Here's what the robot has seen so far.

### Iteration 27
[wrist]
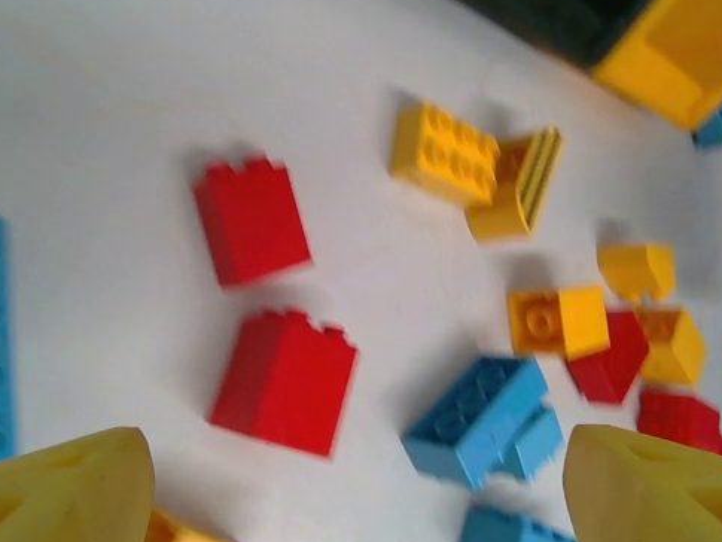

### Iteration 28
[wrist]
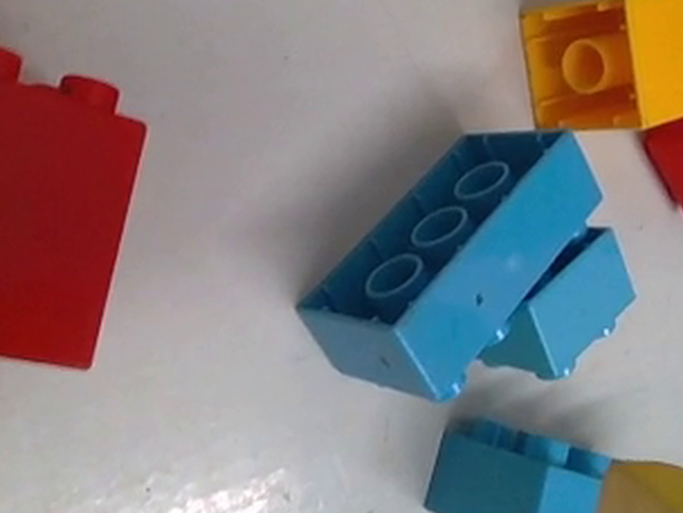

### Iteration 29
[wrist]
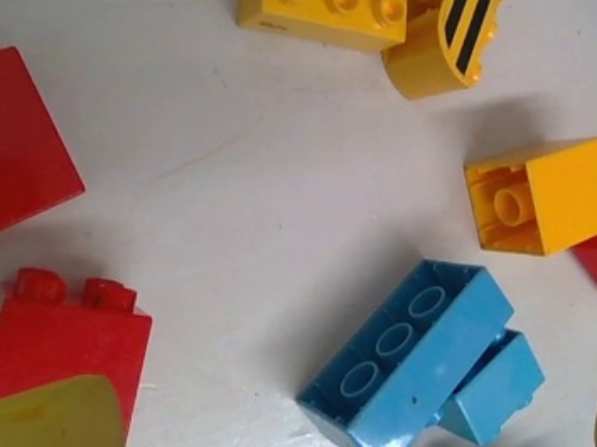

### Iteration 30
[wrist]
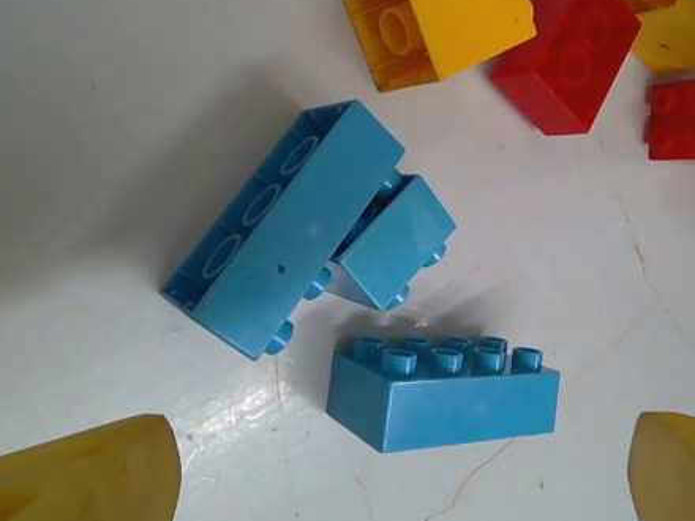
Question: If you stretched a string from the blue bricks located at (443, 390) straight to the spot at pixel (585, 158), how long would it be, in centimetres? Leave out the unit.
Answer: 11.5

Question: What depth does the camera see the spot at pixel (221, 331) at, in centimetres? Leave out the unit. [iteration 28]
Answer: 17.8

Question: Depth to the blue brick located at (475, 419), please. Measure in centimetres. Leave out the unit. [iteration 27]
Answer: 24.7

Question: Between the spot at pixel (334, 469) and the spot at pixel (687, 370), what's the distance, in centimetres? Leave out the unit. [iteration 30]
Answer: 17.9

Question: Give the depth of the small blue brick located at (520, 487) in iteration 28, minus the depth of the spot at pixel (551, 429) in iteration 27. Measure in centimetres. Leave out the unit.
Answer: -6.9

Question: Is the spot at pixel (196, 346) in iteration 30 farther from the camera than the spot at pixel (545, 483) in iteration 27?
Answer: no

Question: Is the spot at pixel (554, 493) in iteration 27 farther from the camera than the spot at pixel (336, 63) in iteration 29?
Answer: yes

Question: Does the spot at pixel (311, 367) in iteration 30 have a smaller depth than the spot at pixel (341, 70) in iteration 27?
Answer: yes

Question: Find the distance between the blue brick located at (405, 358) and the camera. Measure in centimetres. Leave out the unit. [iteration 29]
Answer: 18.7

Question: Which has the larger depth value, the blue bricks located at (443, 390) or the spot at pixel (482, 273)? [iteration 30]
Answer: spot at pixel (482, 273)

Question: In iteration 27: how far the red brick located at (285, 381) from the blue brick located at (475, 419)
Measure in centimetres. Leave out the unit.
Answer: 9.8

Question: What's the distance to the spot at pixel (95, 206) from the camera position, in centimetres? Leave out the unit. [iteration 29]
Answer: 18.0

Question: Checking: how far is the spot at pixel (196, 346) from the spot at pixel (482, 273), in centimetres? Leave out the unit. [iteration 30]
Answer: 9.8

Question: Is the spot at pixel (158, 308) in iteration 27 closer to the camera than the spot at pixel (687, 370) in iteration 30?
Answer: yes

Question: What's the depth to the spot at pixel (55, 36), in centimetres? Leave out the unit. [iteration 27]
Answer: 17.8

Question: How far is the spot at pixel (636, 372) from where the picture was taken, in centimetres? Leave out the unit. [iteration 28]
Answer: 26.4

